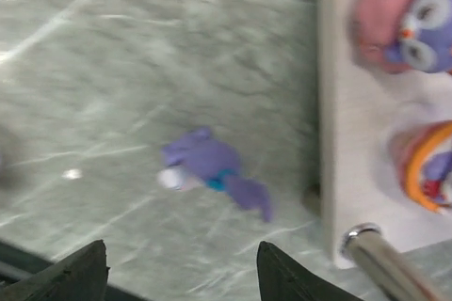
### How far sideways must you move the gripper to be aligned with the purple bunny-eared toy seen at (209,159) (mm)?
My estimate is 13 mm to the right.

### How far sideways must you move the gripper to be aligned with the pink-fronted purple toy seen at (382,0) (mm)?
My estimate is 82 mm to the right.

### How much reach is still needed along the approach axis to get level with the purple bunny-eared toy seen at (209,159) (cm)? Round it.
The purple bunny-eared toy seen at (209,159) is 8 cm ahead.

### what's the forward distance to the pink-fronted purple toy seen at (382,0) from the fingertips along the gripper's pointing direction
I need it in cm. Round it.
Roughly 8 cm.

